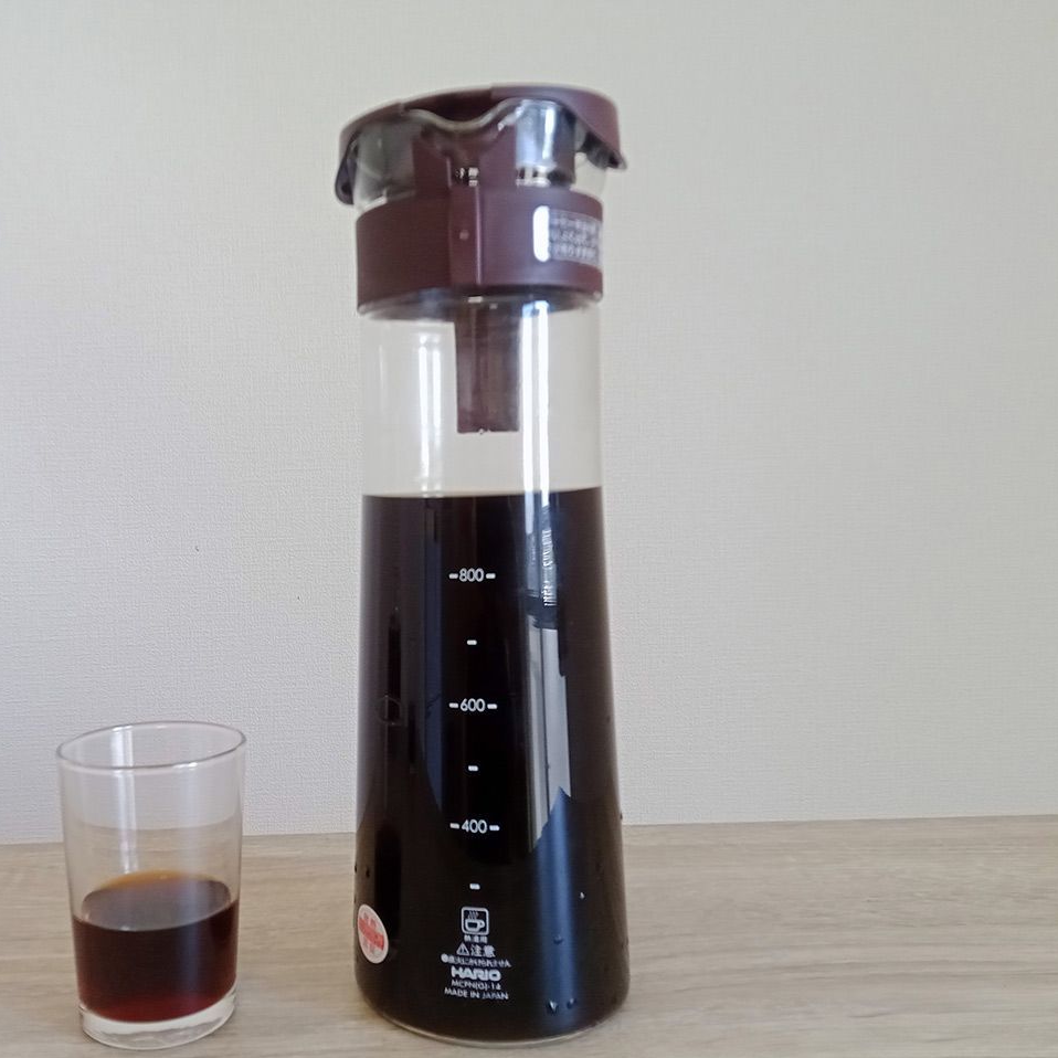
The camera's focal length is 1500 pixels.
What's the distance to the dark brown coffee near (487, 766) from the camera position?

0.461m

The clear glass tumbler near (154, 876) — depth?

0.500m

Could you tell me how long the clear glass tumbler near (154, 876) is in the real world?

0.106m

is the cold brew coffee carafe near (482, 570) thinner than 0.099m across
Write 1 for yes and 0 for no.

1

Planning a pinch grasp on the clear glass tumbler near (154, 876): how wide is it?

0.055m

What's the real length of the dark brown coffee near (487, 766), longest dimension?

0.168m

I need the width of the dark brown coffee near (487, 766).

0.079m

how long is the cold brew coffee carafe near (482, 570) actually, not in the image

0.294m

